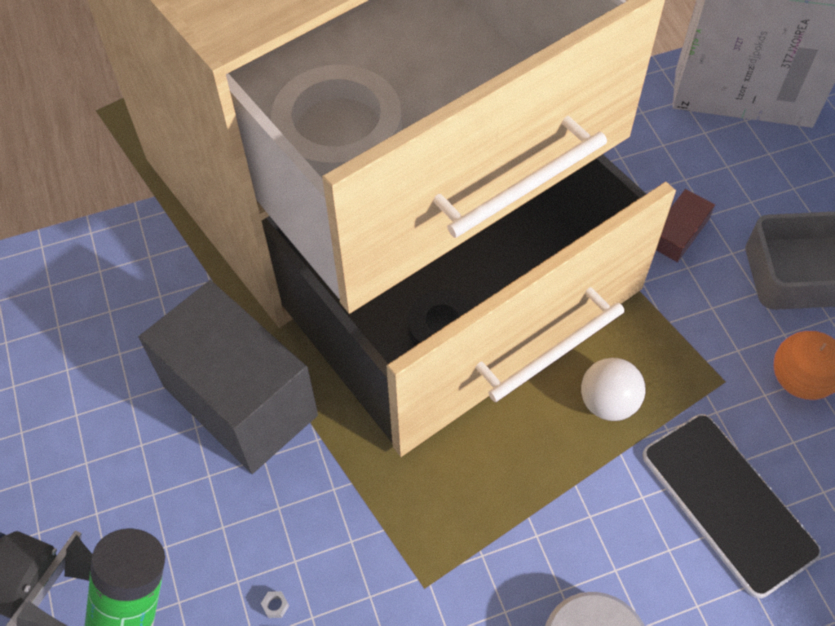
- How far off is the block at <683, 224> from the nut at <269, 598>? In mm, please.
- approximately 538 mm
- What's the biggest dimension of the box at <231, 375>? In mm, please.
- approximately 158 mm
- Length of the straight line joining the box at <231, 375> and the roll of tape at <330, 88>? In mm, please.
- approximately 265 mm
